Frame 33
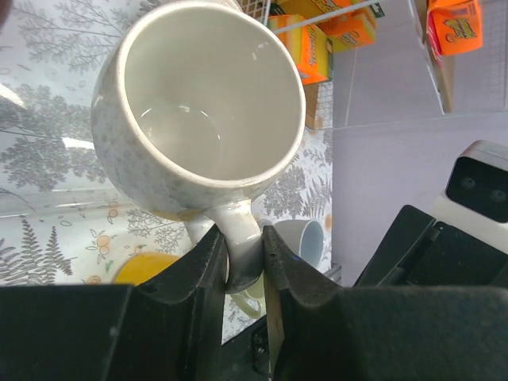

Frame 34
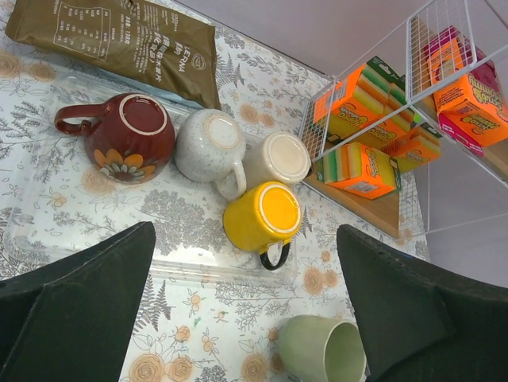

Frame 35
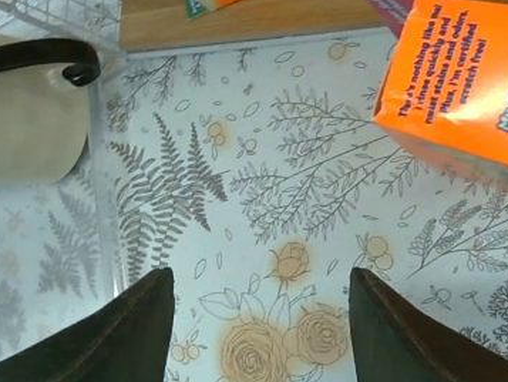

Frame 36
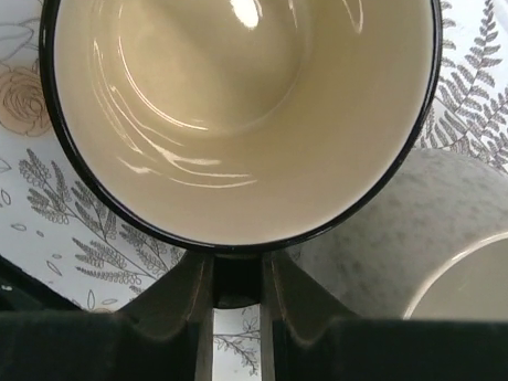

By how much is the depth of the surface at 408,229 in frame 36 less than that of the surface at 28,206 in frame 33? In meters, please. 0.124 meters
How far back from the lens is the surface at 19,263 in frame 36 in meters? 0.189 meters
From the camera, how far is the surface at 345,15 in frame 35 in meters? 0.262 meters
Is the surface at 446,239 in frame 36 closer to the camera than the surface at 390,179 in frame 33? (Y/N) Y
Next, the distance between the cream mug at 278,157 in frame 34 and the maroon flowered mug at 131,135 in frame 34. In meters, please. 0.201 meters
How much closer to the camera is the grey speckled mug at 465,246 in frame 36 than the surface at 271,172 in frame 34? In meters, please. 0.317 meters
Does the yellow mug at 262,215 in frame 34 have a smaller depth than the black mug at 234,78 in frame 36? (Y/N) N
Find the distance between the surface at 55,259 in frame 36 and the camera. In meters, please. 0.191 meters
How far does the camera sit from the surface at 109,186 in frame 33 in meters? 0.313 meters
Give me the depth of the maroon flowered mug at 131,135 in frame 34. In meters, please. 0.353 meters
